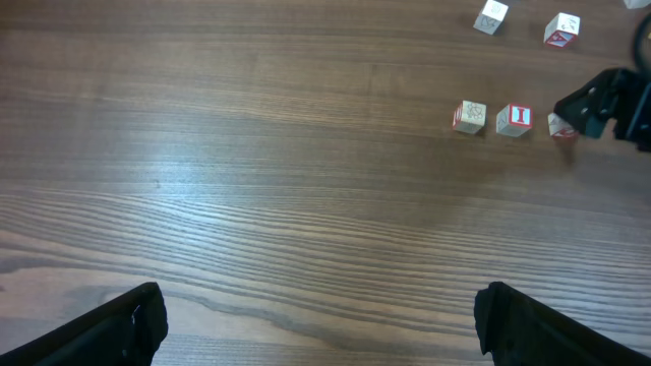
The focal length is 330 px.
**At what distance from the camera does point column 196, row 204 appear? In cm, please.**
40.5 centimeters

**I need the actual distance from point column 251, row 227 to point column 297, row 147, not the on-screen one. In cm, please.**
11.6 centimeters

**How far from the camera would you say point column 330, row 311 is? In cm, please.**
37.6 centimeters

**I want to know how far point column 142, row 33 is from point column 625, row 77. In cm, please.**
58.3 centimeters

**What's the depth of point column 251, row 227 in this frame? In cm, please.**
39.9 centimeters

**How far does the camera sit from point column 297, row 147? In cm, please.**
42.8 centimeters

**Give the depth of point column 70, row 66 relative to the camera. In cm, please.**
45.3 centimeters

